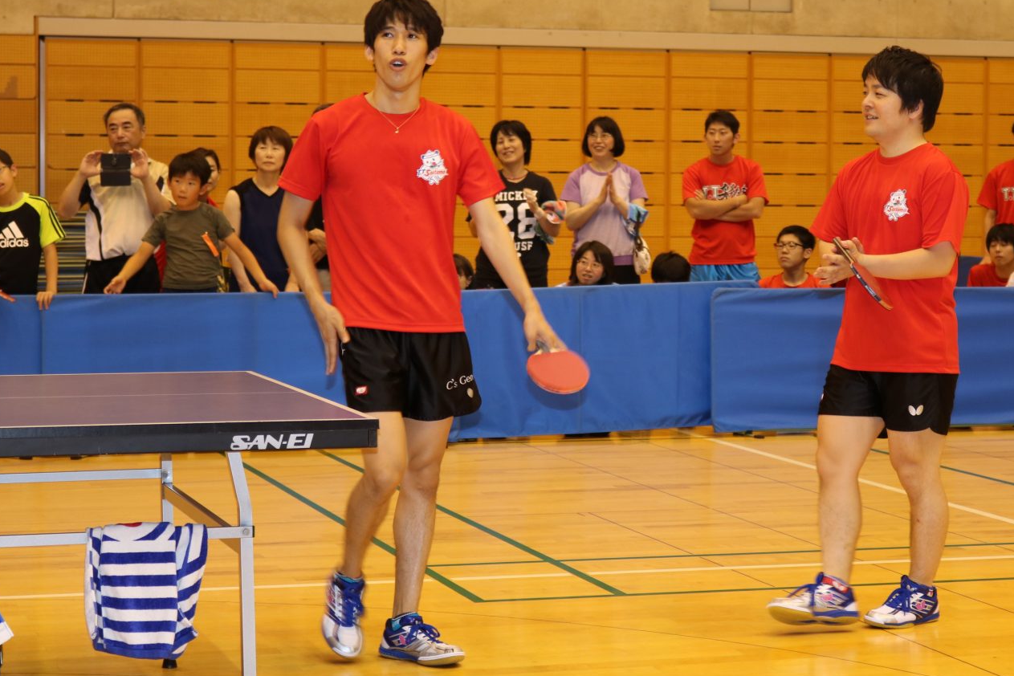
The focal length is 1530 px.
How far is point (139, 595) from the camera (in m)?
3.594
